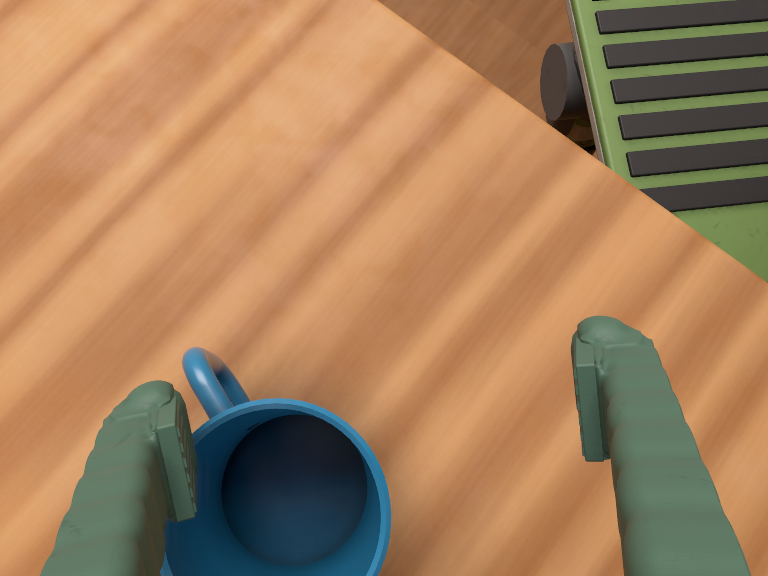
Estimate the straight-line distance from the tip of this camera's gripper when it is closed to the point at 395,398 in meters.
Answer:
0.12

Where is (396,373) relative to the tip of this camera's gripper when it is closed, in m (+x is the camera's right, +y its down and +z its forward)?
(0.008, 0.007, 0.120)

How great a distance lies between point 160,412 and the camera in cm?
20.1

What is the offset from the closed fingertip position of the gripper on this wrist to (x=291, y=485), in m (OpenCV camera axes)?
(-0.049, 0.064, 0.099)

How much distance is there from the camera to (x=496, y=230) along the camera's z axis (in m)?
0.37

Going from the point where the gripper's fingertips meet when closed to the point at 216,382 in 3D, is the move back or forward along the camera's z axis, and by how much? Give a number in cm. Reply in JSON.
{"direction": "forward", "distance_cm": 2.6}

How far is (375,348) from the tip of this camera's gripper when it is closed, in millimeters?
123

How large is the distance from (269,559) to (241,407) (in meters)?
0.13

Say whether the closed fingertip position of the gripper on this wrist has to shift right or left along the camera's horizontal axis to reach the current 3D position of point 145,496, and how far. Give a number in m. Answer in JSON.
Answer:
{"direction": "left", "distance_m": 0.060}

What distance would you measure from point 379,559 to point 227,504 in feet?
0.41

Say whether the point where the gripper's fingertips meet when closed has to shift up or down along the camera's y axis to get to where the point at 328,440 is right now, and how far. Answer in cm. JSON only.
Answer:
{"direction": "down", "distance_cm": 4.2}

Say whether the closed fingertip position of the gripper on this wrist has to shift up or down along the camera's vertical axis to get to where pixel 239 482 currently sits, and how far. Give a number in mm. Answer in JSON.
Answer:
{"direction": "down", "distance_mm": 62}

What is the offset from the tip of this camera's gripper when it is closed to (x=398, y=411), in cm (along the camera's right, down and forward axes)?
(0.9, 2.8, 11.6)

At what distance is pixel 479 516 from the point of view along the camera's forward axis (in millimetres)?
337

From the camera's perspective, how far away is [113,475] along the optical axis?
16.1 cm

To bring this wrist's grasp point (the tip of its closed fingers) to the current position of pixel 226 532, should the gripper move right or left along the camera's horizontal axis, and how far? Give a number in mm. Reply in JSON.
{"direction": "left", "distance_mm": 80}

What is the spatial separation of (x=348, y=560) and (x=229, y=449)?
0.08m

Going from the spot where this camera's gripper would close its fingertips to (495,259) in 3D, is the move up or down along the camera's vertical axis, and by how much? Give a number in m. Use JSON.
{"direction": "up", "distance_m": 0.059}

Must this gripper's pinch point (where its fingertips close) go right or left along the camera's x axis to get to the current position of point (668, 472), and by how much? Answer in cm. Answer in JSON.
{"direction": "right", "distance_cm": 5.7}

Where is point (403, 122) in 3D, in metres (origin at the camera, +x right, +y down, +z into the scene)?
(0.012, -0.104, 0.383)
